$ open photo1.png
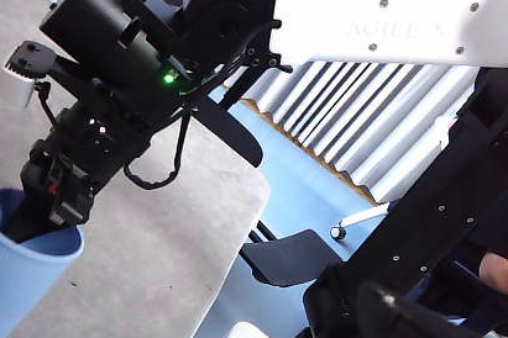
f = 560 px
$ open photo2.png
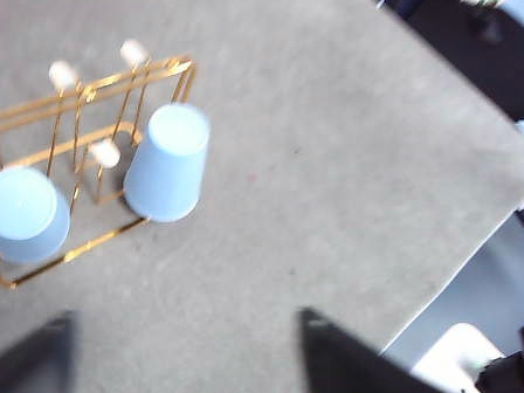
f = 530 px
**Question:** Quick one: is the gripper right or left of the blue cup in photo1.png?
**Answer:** right

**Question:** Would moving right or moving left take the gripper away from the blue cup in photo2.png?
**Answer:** right

